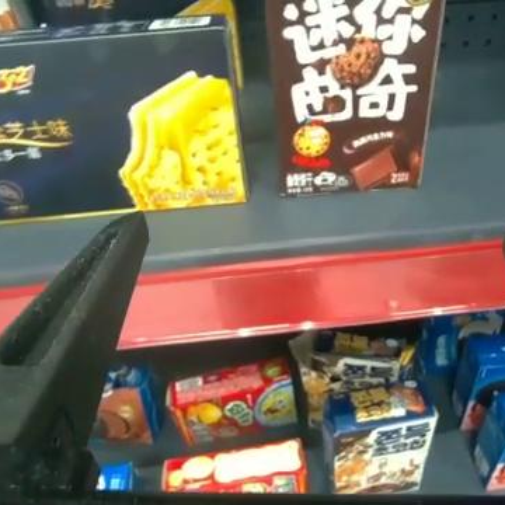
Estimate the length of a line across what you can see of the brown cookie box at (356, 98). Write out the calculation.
Actual size ~ 8.8 cm
Edge pixels: (275, 98), (431, 98)
Apparent size = 431 - 275 = 156 px
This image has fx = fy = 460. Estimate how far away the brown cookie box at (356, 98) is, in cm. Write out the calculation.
Depth = focal length * actual size / apparent size = 460 * 8.8 / 156 = 25.9 cm
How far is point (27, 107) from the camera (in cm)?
24.3
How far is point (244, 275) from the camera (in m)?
0.25
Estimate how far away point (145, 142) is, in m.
0.26
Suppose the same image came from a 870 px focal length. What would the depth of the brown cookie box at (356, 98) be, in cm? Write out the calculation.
Depth = focal length * actual size / apparent size = 870 * 8.8 / 156 = 49.1 cm
